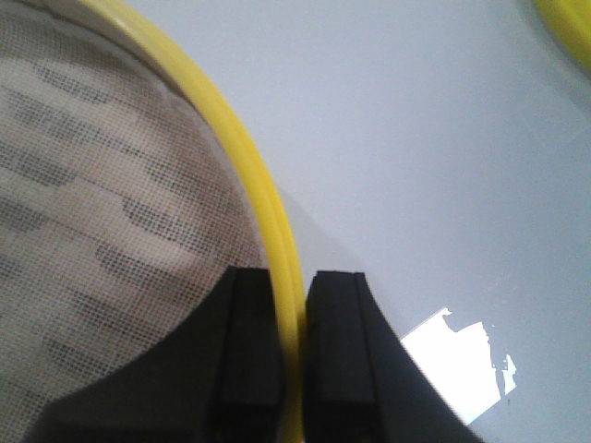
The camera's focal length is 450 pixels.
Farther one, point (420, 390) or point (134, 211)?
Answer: Point (134, 211).
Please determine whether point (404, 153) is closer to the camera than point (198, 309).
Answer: No.
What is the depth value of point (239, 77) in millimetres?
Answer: Approx. 249 mm.
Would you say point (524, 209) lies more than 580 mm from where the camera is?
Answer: No.
